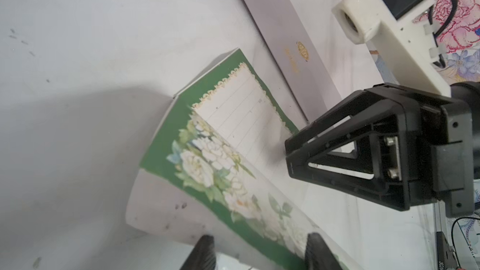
Q: Give the lateral move that would center the gripper on the grey envelope at (279, 37). A rough figure will do.
A: Right 0.02 metres
Q: For the hand to aim right at the grey envelope at (279, 37), up or down according to its camera?
A: Up
Q: How deep is the grey envelope at (279, 37) relative to the fingertips, in the gripper's pointing direction? A rough figure will do.
A: 0.21 metres
